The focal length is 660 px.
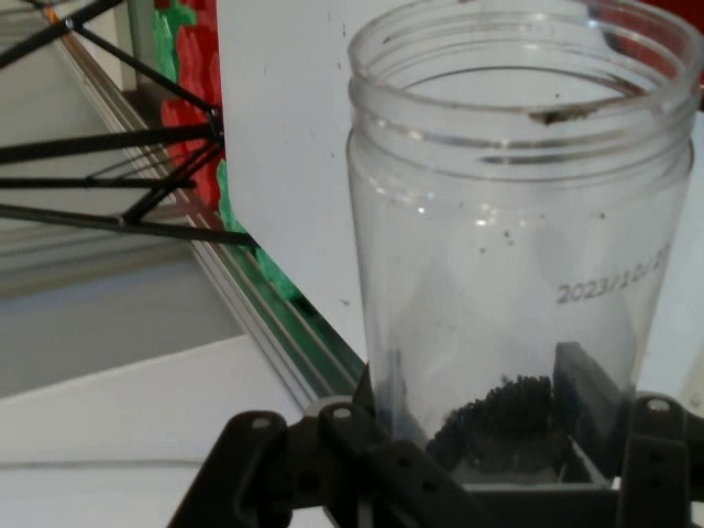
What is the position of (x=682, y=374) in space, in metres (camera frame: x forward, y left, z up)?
(0.277, -0.136, -0.045)

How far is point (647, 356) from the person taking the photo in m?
0.29

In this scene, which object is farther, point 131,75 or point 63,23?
point 131,75

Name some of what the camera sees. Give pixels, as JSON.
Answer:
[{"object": "jar", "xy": [518, 253]}]

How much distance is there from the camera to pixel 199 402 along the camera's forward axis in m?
0.81

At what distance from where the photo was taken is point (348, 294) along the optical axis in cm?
55.8

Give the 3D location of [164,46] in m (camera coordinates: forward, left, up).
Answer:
(1.104, 0.309, 0.359)

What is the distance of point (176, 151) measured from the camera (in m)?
1.14

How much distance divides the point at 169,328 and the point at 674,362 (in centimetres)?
76.8

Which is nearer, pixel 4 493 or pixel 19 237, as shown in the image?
pixel 4 493

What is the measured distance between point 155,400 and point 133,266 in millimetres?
332

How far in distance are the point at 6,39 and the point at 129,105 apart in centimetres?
111.3

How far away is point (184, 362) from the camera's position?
87.4cm

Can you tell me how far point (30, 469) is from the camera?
715 mm

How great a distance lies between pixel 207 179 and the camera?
1050 mm

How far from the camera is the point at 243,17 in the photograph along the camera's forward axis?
635 millimetres

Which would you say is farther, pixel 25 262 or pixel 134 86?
pixel 134 86

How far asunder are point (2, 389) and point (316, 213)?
1.659 feet
